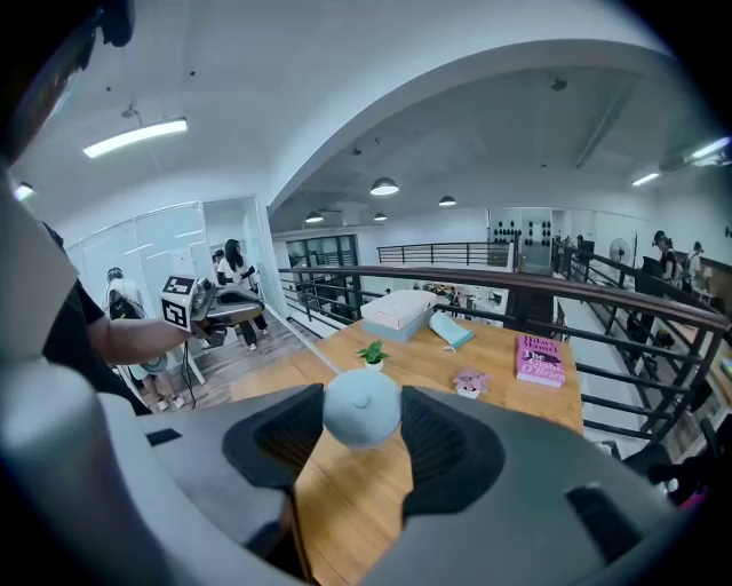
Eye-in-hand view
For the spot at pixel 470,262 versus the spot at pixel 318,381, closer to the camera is the spot at pixel 318,381.
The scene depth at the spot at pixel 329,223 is 518 centimetres.
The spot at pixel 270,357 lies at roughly 211 centimetres from the camera.
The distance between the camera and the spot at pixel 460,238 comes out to 537 centimetres.
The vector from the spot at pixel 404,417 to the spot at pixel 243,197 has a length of 341 centimetres.
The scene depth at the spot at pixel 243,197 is 222 centimetres.
